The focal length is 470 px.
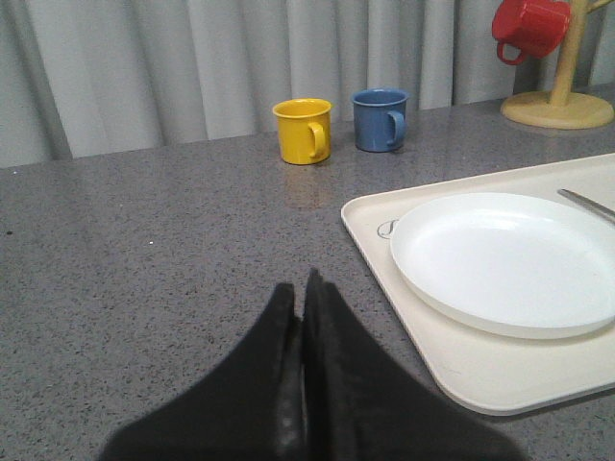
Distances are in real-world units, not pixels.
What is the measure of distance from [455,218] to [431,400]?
0.400m

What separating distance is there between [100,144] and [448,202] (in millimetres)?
507

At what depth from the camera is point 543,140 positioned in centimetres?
62.3

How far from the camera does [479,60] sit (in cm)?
76.0

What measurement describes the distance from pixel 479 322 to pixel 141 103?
55.3cm

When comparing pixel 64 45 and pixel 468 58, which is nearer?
pixel 64 45

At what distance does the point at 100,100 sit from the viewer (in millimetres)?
666

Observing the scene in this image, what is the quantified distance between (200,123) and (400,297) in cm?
47.4

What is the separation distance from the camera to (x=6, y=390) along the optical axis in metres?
0.315

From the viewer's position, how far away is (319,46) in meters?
0.697

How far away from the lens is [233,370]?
77 mm

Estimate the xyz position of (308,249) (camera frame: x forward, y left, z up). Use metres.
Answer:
(0.437, 0.000, -0.037)

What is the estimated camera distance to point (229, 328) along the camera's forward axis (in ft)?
1.149

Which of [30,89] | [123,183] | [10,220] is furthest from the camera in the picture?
[30,89]

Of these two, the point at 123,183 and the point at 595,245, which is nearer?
the point at 595,245

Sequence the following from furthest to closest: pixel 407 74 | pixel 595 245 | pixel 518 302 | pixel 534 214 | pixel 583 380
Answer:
pixel 407 74 → pixel 534 214 → pixel 595 245 → pixel 518 302 → pixel 583 380

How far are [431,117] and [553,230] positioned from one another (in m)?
0.359

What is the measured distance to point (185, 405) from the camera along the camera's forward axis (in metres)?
0.066

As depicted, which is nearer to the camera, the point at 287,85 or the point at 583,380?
the point at 583,380

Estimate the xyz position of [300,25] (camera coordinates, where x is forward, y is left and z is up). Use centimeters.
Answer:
(67.6, 1.2, 26.2)

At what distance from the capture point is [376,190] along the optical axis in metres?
0.534

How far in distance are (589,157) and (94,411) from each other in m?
0.540

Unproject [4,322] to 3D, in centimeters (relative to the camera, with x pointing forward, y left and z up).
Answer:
(37.8, 24.2, -9.0)
